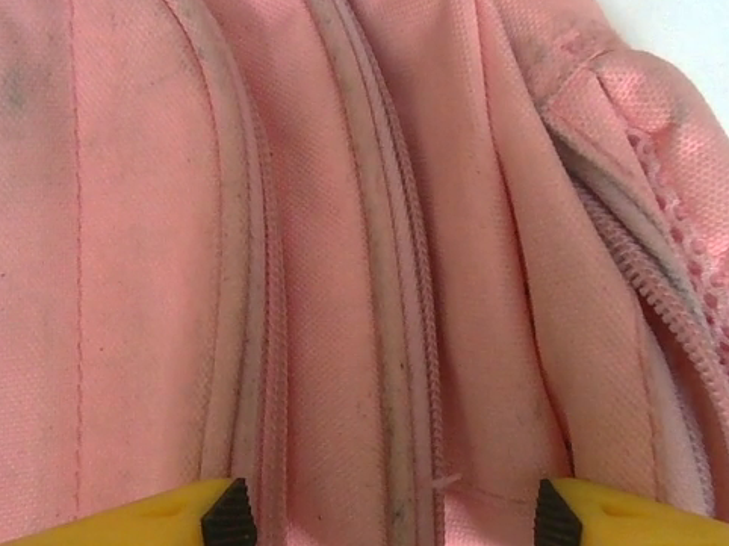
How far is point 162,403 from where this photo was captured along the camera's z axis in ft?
0.35

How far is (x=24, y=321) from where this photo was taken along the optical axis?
0.12 metres

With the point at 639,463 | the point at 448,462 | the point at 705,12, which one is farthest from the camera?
the point at 705,12

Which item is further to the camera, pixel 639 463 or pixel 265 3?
pixel 265 3

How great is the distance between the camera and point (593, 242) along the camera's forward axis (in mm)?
92

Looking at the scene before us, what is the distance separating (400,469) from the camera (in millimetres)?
95

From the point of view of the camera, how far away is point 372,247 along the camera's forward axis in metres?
0.10

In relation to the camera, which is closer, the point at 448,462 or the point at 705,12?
the point at 448,462

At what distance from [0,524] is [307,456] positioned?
0.204 ft

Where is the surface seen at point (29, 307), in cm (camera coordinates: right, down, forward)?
(-6.4, 0.7, 11.6)

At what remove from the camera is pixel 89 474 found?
11.1 cm

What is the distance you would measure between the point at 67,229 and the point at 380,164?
62 millimetres

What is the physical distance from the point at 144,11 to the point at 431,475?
0.10 metres

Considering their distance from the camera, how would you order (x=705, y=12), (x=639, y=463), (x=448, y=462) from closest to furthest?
(x=639, y=463), (x=448, y=462), (x=705, y=12)

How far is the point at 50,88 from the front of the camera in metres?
0.12

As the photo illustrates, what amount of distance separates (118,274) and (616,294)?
0.09m

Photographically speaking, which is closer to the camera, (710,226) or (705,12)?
(710,226)

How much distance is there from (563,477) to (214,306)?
0.07 metres

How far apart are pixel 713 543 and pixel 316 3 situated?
105 millimetres

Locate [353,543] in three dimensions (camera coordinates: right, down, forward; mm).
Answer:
(-2, 44, 95)

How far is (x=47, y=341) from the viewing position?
11.5 cm

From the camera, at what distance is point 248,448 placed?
9.8 centimetres

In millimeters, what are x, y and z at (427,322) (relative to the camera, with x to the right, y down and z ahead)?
(11, 9, 101)
